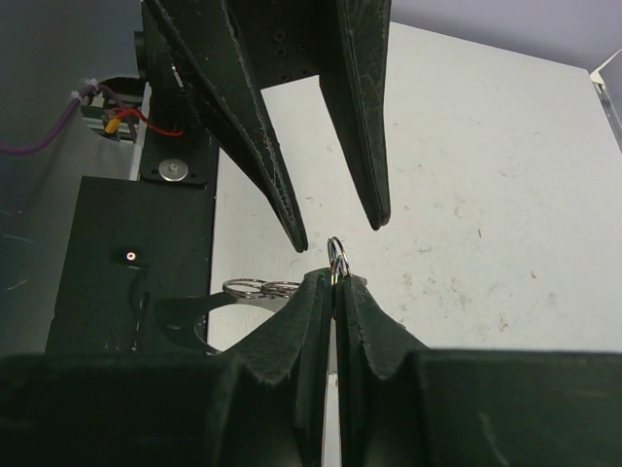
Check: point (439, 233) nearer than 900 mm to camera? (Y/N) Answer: Y.
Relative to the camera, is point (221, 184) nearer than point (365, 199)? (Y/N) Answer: N.
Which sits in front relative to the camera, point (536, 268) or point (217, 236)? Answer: I'd say point (217, 236).
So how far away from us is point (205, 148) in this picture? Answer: 496 mm or so.
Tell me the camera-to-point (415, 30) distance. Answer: 708 mm, roughly.
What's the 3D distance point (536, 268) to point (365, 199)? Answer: Somewhere around 500 mm.
